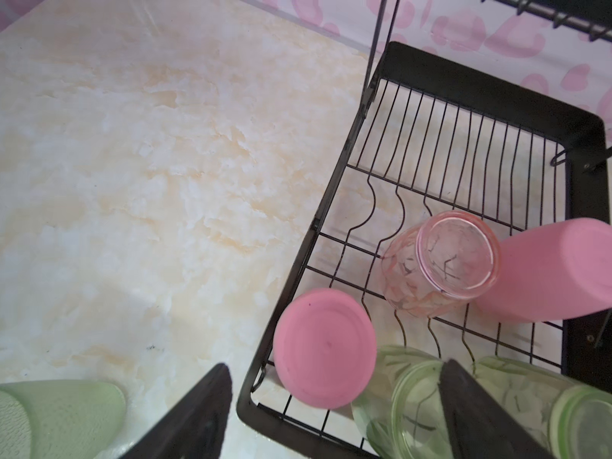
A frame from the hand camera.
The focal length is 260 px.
Q1. Verify: width of the pink cup > 100 millimeters? Return a boolean.
A1. false

Q2. Given the dish rack and the pink cup, return the one closer to the camera.
A2. pink cup

Q3. How far do you reckon the dish rack seen at column 588, row 135 is from the pink cup seen at column 326, row 350 in millimeters? Just the number.
A3. 411

